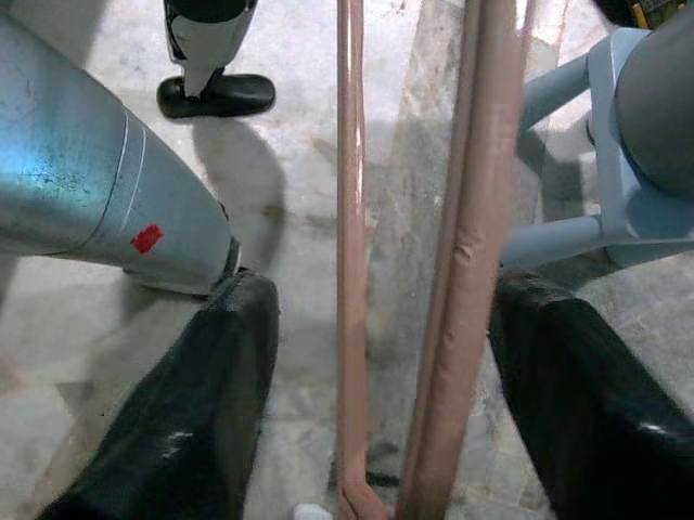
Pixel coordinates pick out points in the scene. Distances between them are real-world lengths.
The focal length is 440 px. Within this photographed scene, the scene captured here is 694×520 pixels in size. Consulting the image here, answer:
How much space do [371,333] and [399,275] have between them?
0.367 ft

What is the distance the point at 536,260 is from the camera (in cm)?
74.5

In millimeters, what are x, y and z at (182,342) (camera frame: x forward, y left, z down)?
(68, 25, 13)

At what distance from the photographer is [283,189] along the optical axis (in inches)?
29.22

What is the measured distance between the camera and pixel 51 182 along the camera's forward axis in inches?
6.17

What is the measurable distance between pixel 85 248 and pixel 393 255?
0.616m

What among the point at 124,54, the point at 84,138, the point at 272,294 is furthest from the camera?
the point at 124,54

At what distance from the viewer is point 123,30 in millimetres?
731

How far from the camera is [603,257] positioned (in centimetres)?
86.9

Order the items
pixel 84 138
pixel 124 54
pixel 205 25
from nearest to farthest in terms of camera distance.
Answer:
1. pixel 84 138
2. pixel 205 25
3. pixel 124 54

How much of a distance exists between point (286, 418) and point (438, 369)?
0.719 metres

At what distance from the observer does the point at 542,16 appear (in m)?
0.872

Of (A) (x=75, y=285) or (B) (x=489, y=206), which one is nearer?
(B) (x=489, y=206)

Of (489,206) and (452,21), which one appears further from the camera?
(452,21)

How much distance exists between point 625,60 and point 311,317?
22.96 inches

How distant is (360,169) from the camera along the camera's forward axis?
132 mm

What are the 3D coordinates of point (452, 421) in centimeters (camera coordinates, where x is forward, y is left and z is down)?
(6.4, -1.6, 2.4)

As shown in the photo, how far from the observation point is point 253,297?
0.278 feet

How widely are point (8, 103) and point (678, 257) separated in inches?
43.50

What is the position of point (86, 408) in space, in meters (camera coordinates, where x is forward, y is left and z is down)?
(0.674, 0.403, 0.236)

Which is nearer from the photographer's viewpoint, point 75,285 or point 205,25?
point 205,25

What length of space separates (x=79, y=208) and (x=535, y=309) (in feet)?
0.554

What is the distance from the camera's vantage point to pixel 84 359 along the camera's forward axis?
2.205 ft
